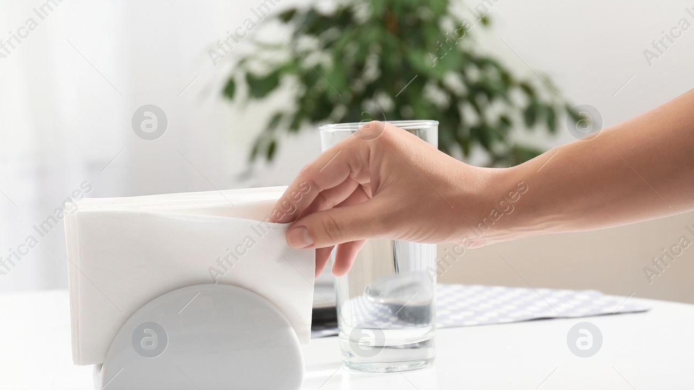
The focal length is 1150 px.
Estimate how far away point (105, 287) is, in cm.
72.1
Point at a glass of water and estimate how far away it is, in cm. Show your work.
Location: (388, 289)
Endpoints: (386, 123), (388, 371)
Size in the image = √((388 − 386)² + (371 − 123)²) = 248 px
True size ≈ 17.2 cm
Depth = focal length × true size ÷ size in the image = 1150 × 17.2 ÷ 248 = 79.8 cm
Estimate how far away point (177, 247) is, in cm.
72.6
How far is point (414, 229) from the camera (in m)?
0.764
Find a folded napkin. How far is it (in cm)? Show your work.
Location: (178, 258)
Endpoints: (68, 270), (312, 251)
Size in the image = √((312 − 68)² + (270 − 251)²) = 245 px
True size ≈ 15.5 cm
Depth = focal length × true size ÷ size in the image = 1150 × 15.5 ÷ 245 = 72.8 cm
